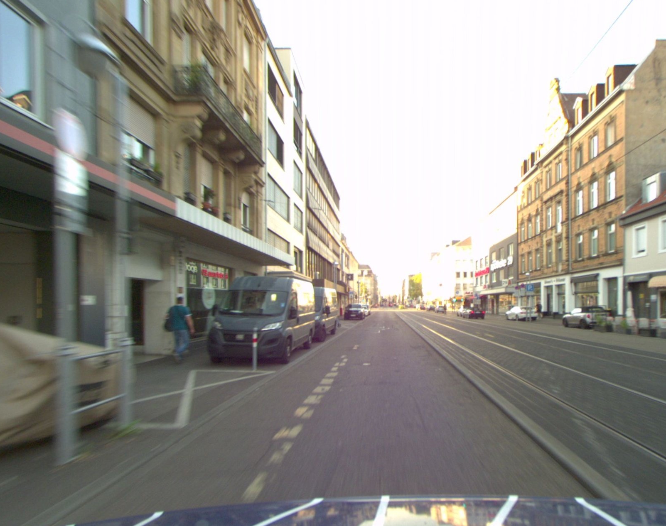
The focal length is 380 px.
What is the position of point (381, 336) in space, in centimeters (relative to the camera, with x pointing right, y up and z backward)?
(239, -378, -1907)

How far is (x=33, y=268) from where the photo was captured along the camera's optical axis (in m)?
8.80

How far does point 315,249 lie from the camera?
3522 cm

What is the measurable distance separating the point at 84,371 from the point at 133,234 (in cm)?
712

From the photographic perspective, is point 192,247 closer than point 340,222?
Yes

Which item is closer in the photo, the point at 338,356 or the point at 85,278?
the point at 85,278

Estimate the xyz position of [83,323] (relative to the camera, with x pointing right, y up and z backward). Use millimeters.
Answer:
(-5308, -1335, -8751)

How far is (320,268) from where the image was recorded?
1547 inches

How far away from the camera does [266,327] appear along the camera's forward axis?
972cm

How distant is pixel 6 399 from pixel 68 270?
5576 mm

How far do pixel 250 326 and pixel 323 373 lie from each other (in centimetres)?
220

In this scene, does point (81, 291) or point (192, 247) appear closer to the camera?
point (81, 291)

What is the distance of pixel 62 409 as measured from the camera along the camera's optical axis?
3.93 meters

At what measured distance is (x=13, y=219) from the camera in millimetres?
7574

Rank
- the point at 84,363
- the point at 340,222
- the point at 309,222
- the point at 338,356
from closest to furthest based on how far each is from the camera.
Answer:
the point at 84,363, the point at 338,356, the point at 309,222, the point at 340,222

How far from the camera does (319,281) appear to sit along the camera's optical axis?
1277 inches

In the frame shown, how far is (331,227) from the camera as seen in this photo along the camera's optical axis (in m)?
45.2

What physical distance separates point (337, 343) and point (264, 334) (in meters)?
7.21

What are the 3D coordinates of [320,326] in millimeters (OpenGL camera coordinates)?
(-573, -2681, -15750)

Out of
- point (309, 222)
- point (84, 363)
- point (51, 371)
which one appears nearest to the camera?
point (51, 371)

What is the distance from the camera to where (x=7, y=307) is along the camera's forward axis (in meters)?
9.27

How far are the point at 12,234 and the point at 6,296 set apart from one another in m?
1.75

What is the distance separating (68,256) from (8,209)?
4.67 feet
